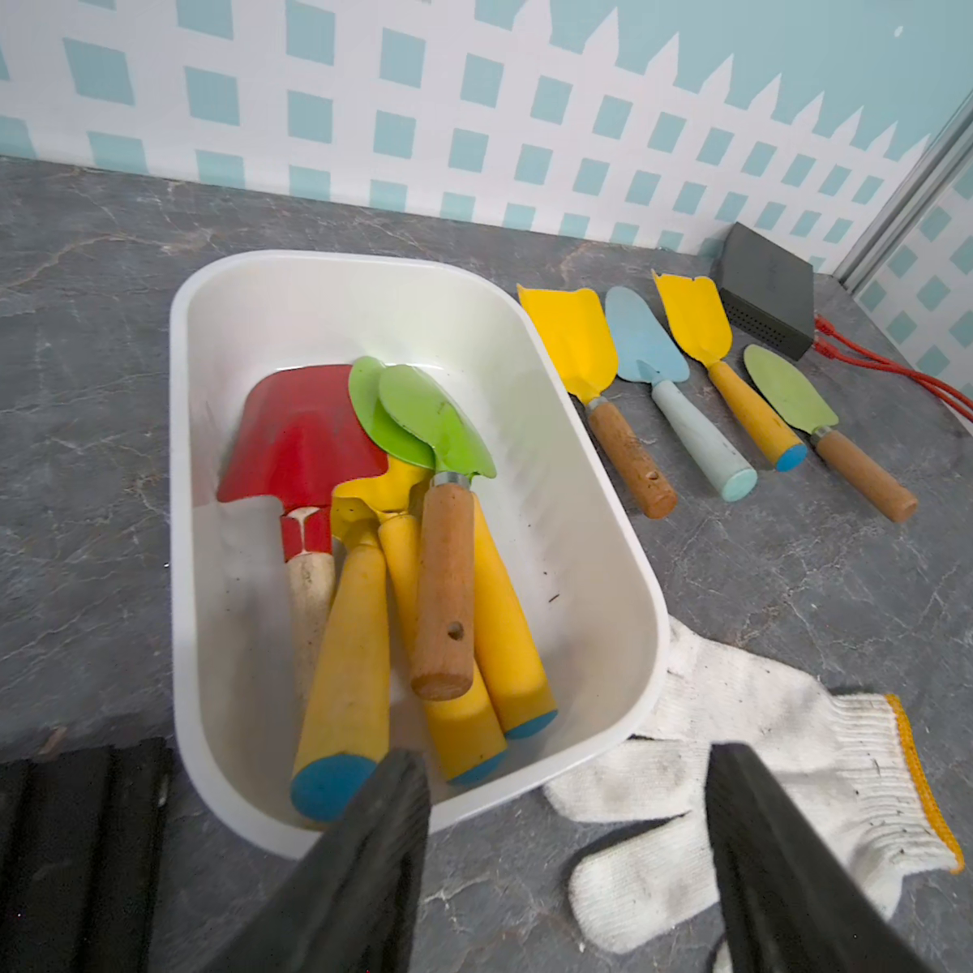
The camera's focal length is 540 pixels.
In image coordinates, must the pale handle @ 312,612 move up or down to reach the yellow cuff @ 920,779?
down
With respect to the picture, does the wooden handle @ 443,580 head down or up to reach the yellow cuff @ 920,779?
down
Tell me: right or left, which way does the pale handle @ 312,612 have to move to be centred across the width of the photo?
right
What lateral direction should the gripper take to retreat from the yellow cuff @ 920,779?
left
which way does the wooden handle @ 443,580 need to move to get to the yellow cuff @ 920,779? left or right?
right
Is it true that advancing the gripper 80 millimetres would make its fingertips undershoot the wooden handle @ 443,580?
yes
